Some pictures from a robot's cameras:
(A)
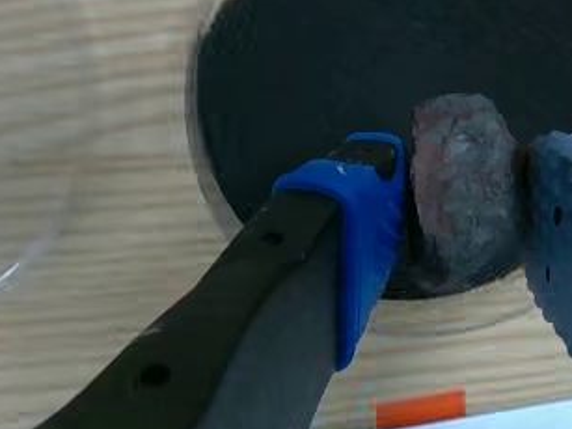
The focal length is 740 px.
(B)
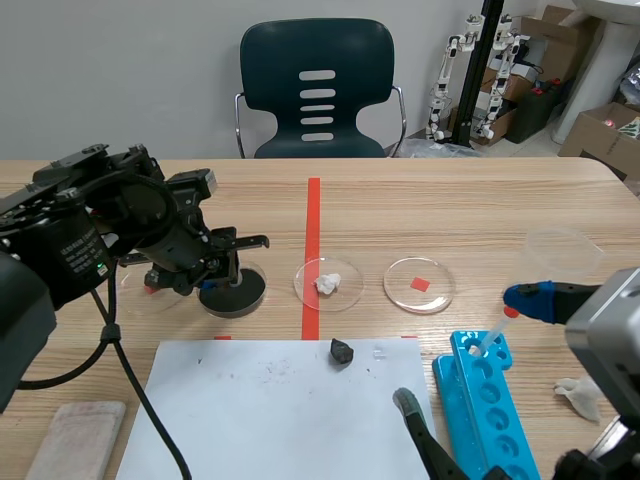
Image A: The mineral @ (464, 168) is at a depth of 132 mm.
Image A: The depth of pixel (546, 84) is 140 mm.
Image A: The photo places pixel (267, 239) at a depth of 108 mm.
